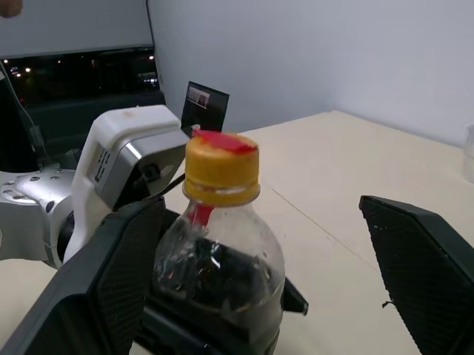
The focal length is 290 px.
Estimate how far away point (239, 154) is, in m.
0.100
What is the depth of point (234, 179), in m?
0.102
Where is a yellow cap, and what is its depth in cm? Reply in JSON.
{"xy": [221, 168], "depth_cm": 10.0}
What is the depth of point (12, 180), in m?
0.198
